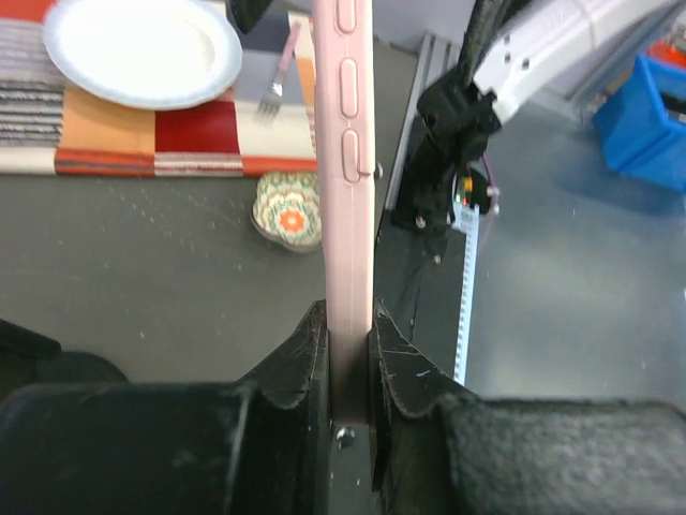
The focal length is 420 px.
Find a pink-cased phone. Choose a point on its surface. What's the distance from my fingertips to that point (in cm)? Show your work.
Where the fingertips would meet: pixel (351, 312), depth ≈ 14.9 cm
Pink-cased phone: pixel (344, 40), depth ≈ 8.3 cm
Ahead = object depth − fingertip depth = 8.3 − 14.9 = -6.6 cm
Right of the fingertips ≈ -0.2 cm
Down from the fingertips ≈ -6.3 cm
Straight-line distance = √(ahead² + right² + down²) = √((-6.6)² + (-0.2)² + (-6.3)²) = 9.1 cm
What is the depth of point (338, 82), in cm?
8.6
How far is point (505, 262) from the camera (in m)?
0.54
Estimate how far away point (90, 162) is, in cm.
42.2
